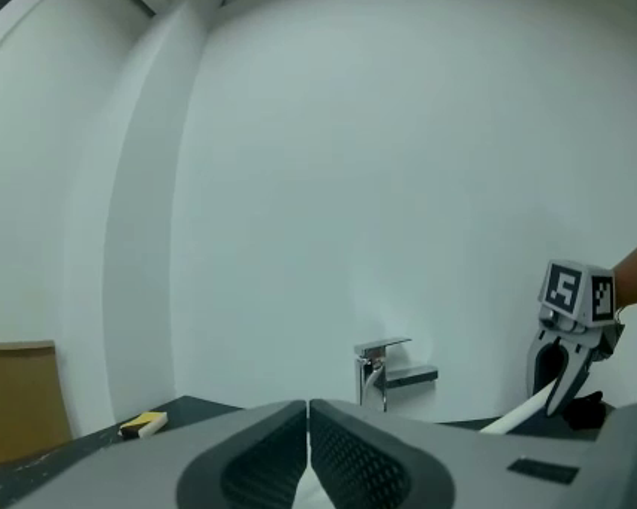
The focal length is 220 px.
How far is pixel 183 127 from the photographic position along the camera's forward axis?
70.7 centimetres

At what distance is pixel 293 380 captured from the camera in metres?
0.447

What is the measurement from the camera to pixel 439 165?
0.452m

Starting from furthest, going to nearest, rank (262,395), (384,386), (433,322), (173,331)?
(173,331)
(262,395)
(433,322)
(384,386)

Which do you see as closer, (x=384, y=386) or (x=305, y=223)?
(x=384, y=386)

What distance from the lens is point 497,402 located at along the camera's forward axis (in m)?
0.330

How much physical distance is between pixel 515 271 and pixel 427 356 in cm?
25.1

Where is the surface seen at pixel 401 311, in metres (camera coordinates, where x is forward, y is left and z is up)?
(0.421, -0.165, -0.110)

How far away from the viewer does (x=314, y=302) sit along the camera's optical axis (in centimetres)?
46.8

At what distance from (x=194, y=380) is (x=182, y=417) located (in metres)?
0.111

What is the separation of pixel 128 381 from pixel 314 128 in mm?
828

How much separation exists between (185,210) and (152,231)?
0.402 ft

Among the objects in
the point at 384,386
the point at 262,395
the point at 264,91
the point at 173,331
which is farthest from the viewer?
the point at 264,91

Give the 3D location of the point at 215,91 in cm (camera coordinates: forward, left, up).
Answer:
(69.4, 35.9, 60.0)

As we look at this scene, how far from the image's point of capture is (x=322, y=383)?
43.0 centimetres

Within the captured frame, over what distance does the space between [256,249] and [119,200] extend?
429 mm

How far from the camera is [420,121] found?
0.481 meters

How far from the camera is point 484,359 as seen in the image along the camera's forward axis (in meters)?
0.359

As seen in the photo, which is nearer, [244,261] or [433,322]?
[433,322]

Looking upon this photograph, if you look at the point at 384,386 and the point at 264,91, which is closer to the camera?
the point at 384,386

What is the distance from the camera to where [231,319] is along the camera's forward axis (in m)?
0.512

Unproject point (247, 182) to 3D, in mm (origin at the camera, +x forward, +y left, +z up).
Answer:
(569, 182, 192)

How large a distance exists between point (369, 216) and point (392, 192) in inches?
2.79
